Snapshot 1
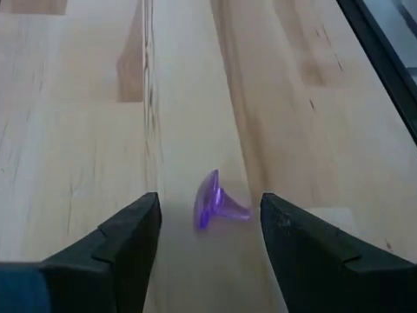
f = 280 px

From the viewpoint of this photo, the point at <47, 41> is 13.7 cm away.
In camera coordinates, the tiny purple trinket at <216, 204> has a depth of 11.2 cm.
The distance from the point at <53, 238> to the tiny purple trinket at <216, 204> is 6.1 cm.
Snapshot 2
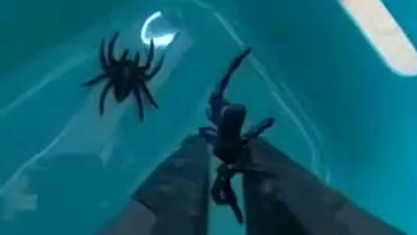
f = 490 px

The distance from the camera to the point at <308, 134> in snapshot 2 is 21.1 cm.
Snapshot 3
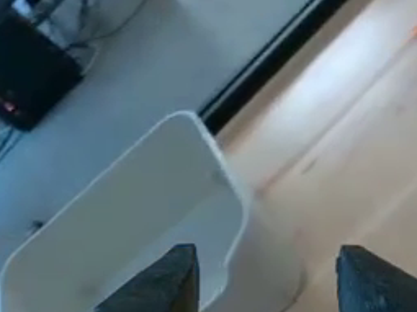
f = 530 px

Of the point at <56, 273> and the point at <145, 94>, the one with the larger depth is the point at <145, 94>.
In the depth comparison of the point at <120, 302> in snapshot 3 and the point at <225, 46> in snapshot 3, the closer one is the point at <120, 302> in snapshot 3.
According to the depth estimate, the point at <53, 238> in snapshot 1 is 9.4 cm from the camera.
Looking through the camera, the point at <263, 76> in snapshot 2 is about 20.9 cm away.
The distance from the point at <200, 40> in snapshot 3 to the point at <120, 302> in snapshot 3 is 239.3 cm.
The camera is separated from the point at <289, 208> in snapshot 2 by 7.4 cm.
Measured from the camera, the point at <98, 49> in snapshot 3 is 304.9 cm away.
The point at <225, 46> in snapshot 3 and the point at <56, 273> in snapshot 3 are 192.1 cm apart.
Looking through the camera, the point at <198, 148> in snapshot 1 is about 12.4 cm away.
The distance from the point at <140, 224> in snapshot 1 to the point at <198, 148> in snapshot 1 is 5.5 cm.
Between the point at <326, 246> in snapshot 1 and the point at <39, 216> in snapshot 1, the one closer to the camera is the point at <326, 246> in snapshot 1.
